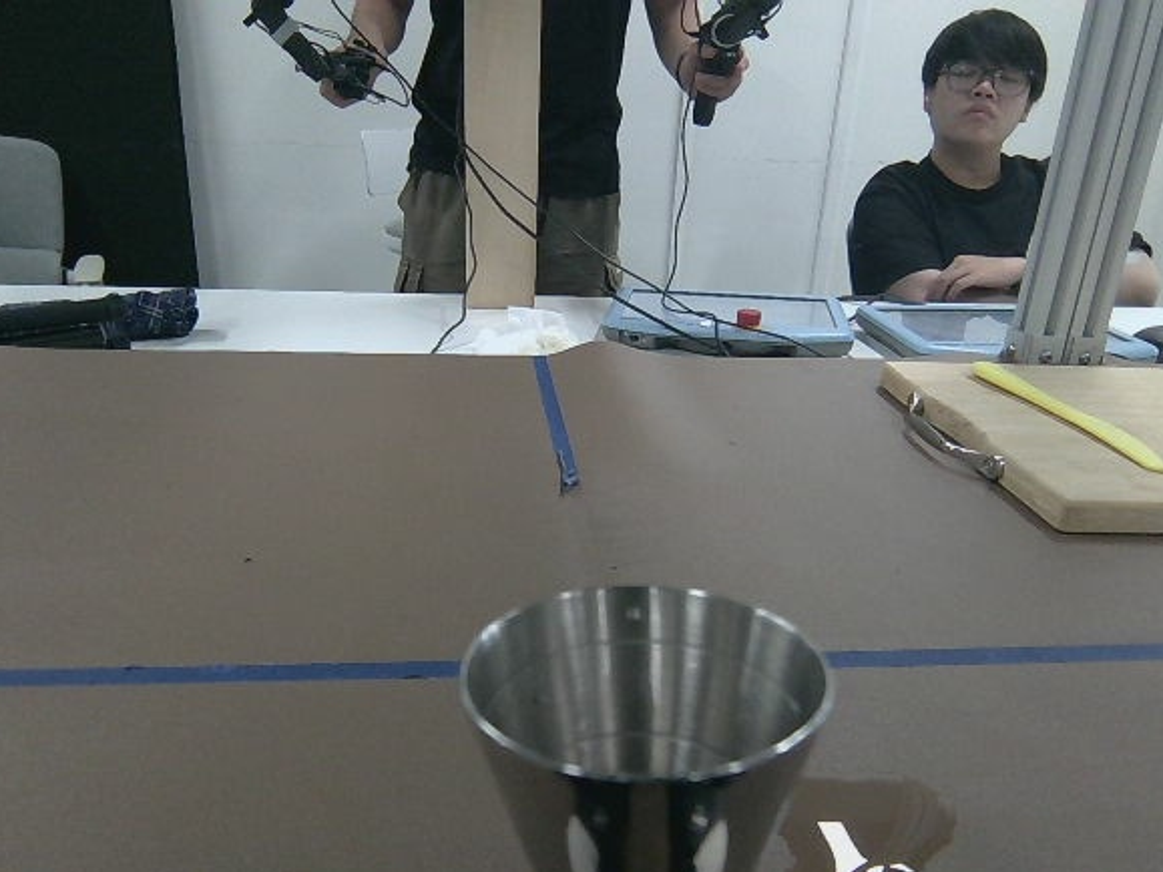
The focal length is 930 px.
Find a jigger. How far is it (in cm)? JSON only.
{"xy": [645, 718], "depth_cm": 19.4}
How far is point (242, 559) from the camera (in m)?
0.40
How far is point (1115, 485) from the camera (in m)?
0.46
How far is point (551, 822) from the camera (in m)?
0.16
